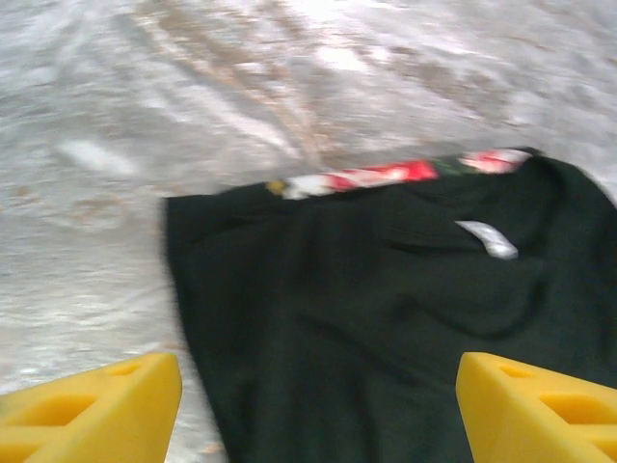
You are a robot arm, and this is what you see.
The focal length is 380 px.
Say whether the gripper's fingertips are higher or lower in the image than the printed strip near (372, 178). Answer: Lower
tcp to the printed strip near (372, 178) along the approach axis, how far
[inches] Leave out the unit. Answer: 5.2
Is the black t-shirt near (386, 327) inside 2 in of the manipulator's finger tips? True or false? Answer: False
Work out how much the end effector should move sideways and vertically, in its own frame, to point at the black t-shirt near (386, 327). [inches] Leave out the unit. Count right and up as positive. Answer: 1.2, -1.6
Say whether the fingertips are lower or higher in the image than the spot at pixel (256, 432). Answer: Higher
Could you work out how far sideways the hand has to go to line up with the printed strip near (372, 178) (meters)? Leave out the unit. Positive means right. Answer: 0.030
